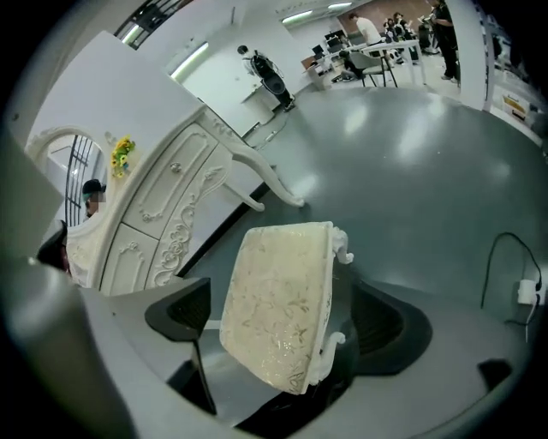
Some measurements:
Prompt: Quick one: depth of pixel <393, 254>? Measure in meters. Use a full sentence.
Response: The z-distance from the camera to pixel <393, 254> is 0.43 m.

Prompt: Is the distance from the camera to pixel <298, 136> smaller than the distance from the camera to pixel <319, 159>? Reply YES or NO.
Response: NO

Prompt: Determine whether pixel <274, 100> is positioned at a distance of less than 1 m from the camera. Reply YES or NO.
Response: NO

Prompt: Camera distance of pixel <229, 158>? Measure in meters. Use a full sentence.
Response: The range from the camera to pixel <229, 158> is 0.45 m.

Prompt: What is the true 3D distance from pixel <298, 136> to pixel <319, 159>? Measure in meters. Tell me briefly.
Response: Straight-line distance, pixel <298, 136> to pixel <319, 159>: 0.64 m.

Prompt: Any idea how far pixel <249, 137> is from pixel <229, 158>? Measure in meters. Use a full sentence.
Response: The distance from pixel <249, 137> to pixel <229, 158> is 2.96 m.

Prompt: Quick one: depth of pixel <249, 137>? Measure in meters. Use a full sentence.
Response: Pixel <249, 137> appears at a camera distance of 2.81 m.

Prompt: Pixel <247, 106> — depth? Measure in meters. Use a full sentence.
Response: The depth of pixel <247, 106> is 2.35 m.

